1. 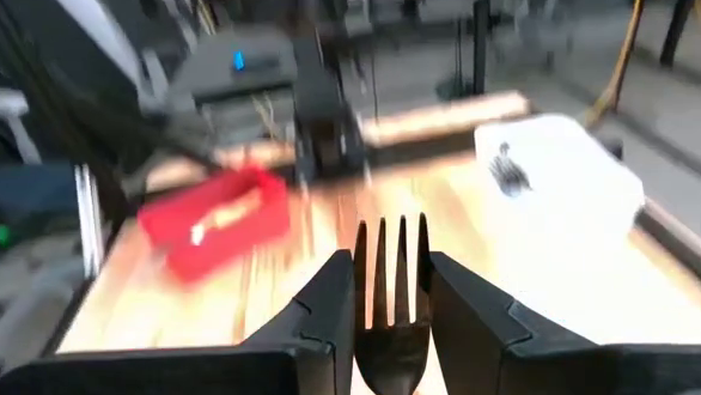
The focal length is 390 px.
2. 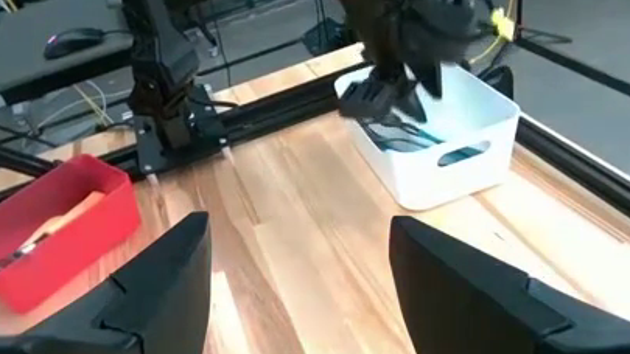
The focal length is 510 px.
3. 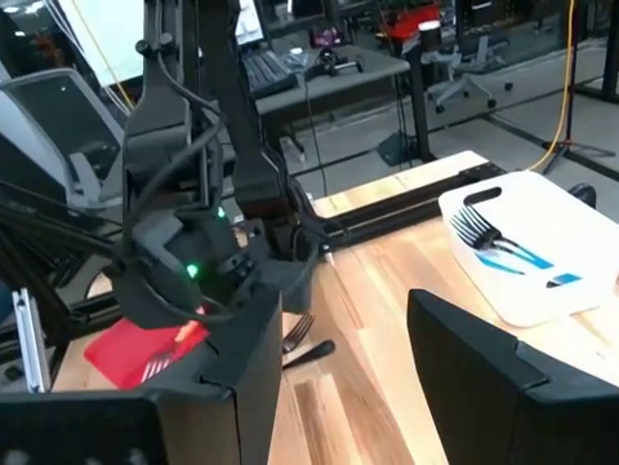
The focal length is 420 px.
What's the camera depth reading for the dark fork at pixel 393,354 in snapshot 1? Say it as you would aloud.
ten centimetres
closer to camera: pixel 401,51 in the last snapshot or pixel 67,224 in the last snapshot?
pixel 67,224 in the last snapshot
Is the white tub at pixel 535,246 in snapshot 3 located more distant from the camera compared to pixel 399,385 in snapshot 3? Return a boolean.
true
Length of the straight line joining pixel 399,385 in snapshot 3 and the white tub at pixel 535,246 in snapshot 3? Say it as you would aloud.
twenty-five centimetres
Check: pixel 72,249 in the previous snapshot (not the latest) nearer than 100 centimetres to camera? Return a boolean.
true
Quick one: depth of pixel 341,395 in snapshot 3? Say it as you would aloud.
forty-four centimetres
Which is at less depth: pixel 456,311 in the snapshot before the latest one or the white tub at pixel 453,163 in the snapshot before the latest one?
pixel 456,311 in the snapshot before the latest one
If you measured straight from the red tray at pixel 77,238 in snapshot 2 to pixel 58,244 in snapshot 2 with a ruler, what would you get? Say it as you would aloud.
two centimetres
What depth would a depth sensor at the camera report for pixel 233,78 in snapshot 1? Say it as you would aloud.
ninety-eight centimetres
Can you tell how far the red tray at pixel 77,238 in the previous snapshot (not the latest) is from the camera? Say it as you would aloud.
fifty-three centimetres
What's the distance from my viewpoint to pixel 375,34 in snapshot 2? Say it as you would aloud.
forty-seven centimetres
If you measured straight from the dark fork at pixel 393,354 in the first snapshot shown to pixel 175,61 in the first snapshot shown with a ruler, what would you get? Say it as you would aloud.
two hundred twenty-eight centimetres
